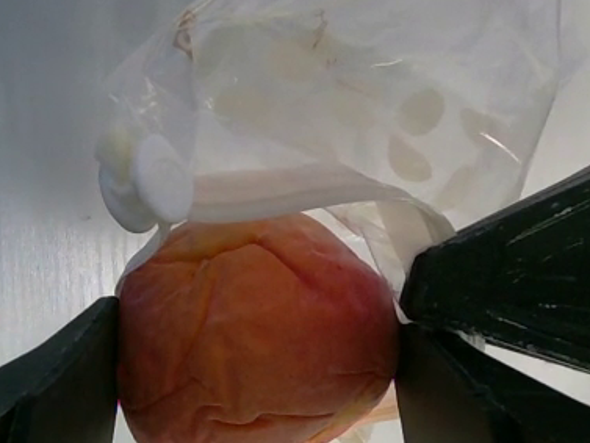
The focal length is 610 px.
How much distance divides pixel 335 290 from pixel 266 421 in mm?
29

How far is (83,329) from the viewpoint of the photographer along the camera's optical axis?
0.119 meters

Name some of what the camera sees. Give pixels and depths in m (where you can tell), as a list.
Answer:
- see-through zip-top bag [381,93]
- white zipper strip [240,187]: 0.135 m

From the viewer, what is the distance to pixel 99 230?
220mm

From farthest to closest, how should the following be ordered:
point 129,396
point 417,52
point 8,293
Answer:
point 417,52 > point 8,293 > point 129,396

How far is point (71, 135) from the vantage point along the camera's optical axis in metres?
0.206

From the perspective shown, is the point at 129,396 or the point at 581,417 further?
the point at 129,396

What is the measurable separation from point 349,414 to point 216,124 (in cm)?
13.8

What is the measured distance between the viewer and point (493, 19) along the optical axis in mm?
274

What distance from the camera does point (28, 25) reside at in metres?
0.191

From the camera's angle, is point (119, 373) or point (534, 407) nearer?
point (534, 407)

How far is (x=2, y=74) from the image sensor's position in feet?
0.627

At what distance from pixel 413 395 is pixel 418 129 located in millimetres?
169

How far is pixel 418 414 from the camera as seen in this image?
0.121 meters

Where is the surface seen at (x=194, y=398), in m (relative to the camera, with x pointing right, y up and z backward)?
(-0.019, -0.034, -0.117)

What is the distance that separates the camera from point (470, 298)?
0.361ft

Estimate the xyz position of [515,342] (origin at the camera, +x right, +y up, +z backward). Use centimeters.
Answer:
(3.9, -2.2, -11.0)

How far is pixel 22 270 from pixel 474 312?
6.44 inches
